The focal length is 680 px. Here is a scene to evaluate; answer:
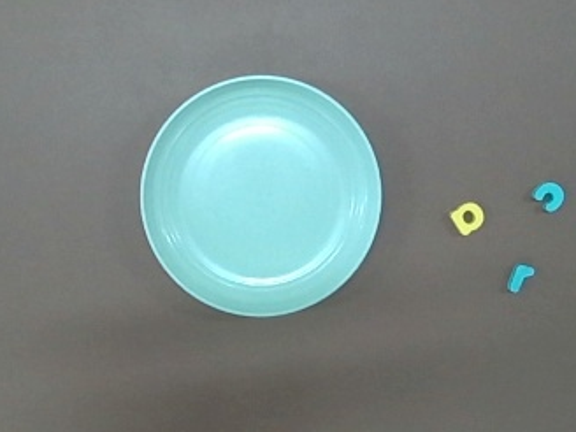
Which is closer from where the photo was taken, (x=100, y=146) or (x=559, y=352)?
(x=100, y=146)

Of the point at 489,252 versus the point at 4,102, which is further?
the point at 489,252

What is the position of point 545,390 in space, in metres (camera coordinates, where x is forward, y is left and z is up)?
(0.618, -0.233, -0.159)

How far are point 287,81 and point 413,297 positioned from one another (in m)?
0.216

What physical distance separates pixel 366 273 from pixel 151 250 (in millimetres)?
187

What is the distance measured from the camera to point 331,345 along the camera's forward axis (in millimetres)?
602

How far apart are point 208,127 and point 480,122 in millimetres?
229

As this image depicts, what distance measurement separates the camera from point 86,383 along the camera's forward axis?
592 millimetres

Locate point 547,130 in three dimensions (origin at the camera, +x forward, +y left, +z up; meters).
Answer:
(0.594, -0.218, 0.071)

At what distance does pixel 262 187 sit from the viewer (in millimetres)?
578

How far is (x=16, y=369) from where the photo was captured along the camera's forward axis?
1.927ft

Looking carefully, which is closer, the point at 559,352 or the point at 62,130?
the point at 62,130

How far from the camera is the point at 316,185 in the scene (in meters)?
0.579

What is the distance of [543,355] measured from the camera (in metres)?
0.615

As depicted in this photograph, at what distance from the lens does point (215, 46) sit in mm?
571

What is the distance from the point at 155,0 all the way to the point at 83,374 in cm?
32.7

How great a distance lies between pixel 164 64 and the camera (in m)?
0.570

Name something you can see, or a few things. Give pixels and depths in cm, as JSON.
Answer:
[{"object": "green plate", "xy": [262, 195], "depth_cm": 57.9}]
